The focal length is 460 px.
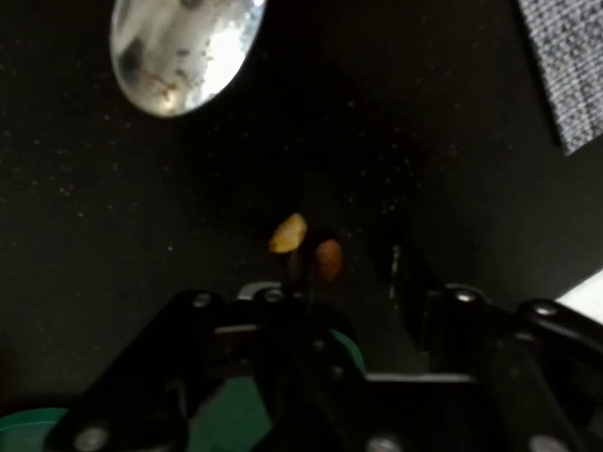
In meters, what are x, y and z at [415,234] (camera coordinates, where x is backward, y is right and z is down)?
(-0.167, 0.040, 0.003)

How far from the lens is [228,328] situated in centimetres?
11.4

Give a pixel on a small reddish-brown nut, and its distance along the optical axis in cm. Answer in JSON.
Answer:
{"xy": [328, 259], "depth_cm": 16.4}

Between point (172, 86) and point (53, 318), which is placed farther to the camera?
point (53, 318)

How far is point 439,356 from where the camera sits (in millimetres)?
139

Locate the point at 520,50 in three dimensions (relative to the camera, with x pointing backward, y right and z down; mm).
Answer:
(-138, 62, -51)

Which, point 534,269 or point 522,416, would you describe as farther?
point 534,269

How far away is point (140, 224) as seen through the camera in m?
0.149

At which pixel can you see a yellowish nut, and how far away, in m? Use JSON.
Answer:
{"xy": [287, 233], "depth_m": 0.154}

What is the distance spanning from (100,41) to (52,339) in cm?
11.3

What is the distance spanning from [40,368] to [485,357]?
164mm

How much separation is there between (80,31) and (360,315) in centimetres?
13.6

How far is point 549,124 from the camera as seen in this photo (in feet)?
0.499

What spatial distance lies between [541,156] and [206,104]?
0.109 m

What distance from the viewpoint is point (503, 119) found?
0.149 metres

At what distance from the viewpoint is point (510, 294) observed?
0.618 ft

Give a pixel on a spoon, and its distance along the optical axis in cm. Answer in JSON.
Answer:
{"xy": [184, 53], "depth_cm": 10.5}

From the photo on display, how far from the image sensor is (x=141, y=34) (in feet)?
0.336

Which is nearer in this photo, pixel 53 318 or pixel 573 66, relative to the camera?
pixel 573 66

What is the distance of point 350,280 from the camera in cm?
17.4
